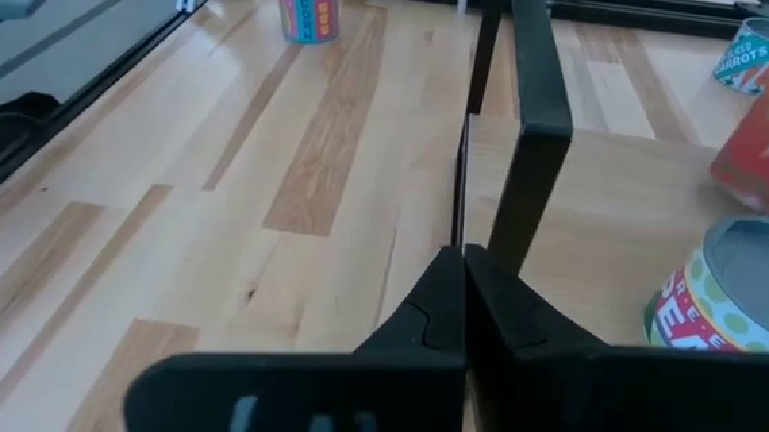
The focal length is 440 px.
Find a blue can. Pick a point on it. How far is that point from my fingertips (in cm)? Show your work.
Where the fingertips would meet: at (458, 267), depth ≈ 10.9 cm
Blue can: at (307, 3), depth ≈ 45.0 cm
Forward = object depth - fingertip depth = 45.0 - 10.9 = 34.1 cm
Right of the fingertips ≈ -12.1 cm
Down from the fingertips ≈ -21.2 cm
Distance = √(forward² + right² + down²) = √(34.1² + (-12.1)² + (-21.2)²) = 41.9 cm
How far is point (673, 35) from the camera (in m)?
0.569
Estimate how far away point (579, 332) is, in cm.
6.6
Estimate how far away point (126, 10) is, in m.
0.497
